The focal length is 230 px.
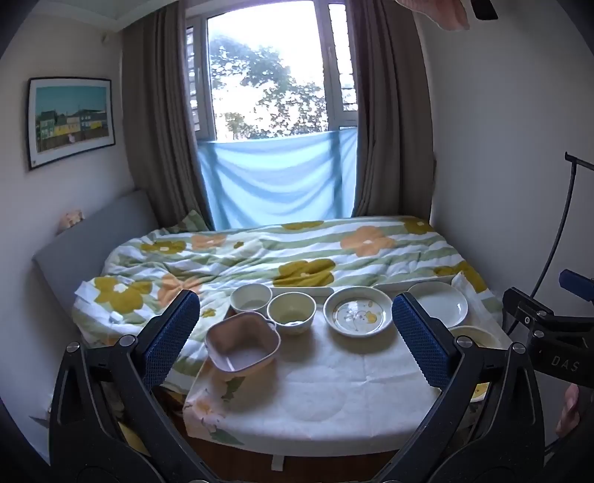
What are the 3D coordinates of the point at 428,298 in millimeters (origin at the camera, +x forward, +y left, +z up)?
(527, -356, -189)

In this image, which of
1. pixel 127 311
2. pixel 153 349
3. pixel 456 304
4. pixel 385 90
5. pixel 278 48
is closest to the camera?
pixel 153 349

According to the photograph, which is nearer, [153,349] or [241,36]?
[153,349]

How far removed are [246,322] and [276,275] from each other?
0.526 metres

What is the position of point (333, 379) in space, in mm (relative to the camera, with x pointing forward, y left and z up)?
(364, -68, -286)

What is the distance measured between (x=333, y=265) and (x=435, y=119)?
112.2 cm

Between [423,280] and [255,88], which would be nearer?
[423,280]

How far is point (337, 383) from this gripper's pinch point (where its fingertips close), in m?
0.347

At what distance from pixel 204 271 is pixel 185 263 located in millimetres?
119

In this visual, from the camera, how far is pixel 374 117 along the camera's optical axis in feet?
4.274

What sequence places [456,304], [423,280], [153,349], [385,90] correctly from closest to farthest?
[153,349] < [456,304] < [423,280] < [385,90]

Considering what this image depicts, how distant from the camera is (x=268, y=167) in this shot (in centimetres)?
159.6

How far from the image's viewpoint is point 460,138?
0.926m

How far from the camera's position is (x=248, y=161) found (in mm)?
1588

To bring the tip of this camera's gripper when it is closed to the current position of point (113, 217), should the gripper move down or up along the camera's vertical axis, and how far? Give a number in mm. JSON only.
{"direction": "up", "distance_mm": 101}

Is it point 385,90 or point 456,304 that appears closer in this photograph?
point 456,304

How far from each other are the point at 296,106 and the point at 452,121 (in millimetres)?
1105

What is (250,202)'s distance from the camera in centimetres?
166.2

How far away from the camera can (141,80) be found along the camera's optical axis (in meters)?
1.266

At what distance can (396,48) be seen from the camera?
3.406ft

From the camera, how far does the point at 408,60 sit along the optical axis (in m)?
1.053

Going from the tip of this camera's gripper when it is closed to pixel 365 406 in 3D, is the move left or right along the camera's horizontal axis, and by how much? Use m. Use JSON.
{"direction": "right", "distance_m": 0.117}

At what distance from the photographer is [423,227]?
1.245 m

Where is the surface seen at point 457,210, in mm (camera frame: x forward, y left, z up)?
(1074, -912, 104)

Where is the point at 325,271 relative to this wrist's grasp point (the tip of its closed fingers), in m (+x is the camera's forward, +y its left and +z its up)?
(0.877, -0.124, -0.156)

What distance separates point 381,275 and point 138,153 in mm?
1944

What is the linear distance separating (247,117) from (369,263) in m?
1.372
